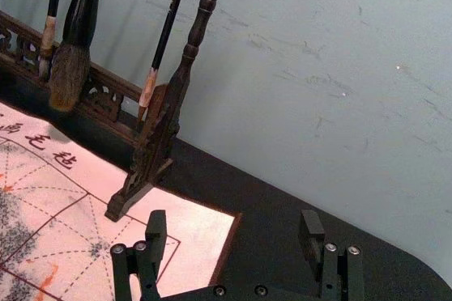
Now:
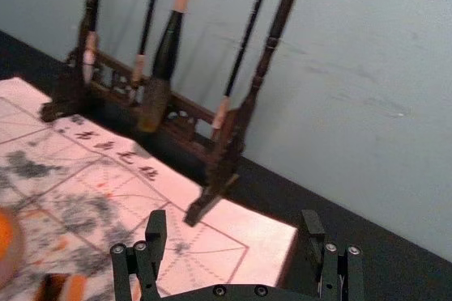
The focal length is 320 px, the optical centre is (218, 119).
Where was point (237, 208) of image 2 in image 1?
[170, 197]
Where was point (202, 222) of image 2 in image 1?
[127, 215]
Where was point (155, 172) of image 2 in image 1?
[73, 159]
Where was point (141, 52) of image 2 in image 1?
[52, 13]
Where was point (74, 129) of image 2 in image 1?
out of view
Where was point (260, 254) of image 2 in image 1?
[193, 249]
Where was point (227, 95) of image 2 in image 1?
[155, 67]
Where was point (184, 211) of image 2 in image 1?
[106, 204]
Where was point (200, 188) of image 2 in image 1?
[125, 176]
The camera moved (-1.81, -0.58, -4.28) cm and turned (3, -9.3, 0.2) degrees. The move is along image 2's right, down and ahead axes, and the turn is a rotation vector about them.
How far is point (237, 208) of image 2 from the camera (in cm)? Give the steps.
In image 1: (170, 197)
Lens distortion: small
With the camera's turn undone = (170, 197) rotated by (-3, 9.3, -0.2) degrees = (222, 214)
Parallax in x = 222 - 237 = -15 px
Pixels from centre = 222 - 218 = 4 px
Depth = (focal length * move right - pixels from centre * move ahead) / parallax = (320 * (-1.81) - 4 * (-4.28)) / (-15) = (-579.2 - (-17.12)) / (-15) = -562.08 / (-15) = 37.5 cm
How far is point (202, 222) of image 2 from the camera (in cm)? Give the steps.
In image 1: (127, 215)
Lens distortion: small
With the camera's turn undone = (127, 215) rotated by (-3, 9.3, -0.2) degrees = (180, 230)
Parallax in x = 180 - 202 = -22 px
Pixels from centre = 180 - 218 = -38 px
Depth = (focal length * move right - pixels from centre * move ahead) / parallax = (320 * (-1.81) - (-38) * (-4.28)) / (-22) = (-579.2 - 162.64) / (-22) = -741.84 / (-22) = 33.7 cm
